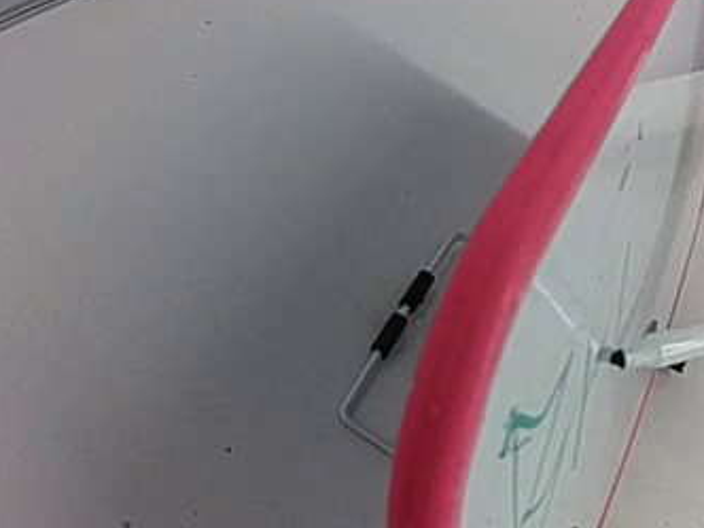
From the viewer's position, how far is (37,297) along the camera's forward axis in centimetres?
38.4

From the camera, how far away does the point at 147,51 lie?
1.735 ft

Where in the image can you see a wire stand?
(391, 336)

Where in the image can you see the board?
(522, 382)

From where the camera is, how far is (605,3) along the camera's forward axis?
28.53 inches

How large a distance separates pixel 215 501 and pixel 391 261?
18.5 cm

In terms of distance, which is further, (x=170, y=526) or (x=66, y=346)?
(x=66, y=346)

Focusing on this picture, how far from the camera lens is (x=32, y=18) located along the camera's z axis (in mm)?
532

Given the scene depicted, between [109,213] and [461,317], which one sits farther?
[109,213]

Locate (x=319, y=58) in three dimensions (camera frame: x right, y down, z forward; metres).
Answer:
(-0.028, -0.163, 0.560)

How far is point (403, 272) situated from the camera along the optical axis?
17.37 inches

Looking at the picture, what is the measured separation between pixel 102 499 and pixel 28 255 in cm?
15.5

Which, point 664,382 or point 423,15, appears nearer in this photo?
point 664,382

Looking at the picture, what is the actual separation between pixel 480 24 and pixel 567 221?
61.1 centimetres

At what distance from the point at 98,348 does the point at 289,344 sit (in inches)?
4.14

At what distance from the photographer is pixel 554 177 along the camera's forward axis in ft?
0.222

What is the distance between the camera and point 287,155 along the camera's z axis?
1.593 feet

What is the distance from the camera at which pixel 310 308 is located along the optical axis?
41.3 centimetres

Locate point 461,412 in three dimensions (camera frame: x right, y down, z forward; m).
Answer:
(0.009, 0.012, 0.059)
